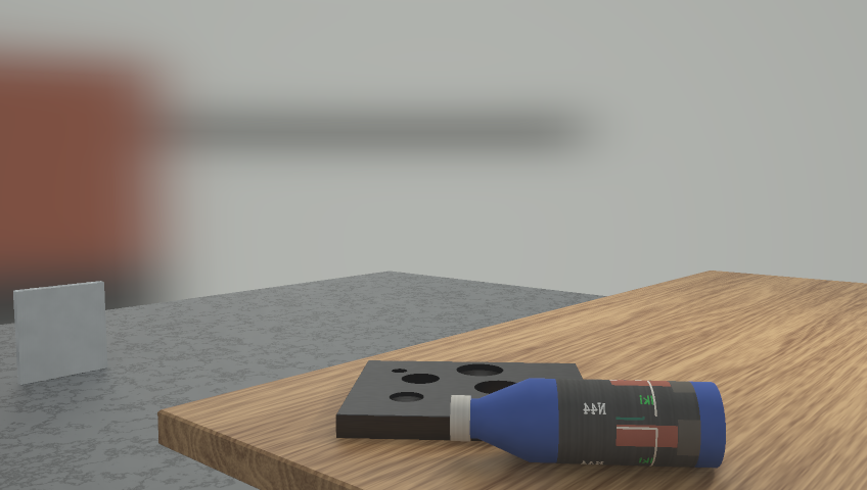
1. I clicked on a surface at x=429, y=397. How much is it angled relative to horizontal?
Approx. 0 degrees.
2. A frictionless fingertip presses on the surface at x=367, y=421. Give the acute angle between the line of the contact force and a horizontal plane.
Approx. 1 degree.
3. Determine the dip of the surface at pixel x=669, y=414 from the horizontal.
Approx. 61 degrees.
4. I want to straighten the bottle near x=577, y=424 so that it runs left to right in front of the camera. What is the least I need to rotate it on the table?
Approx. 5 degrees.
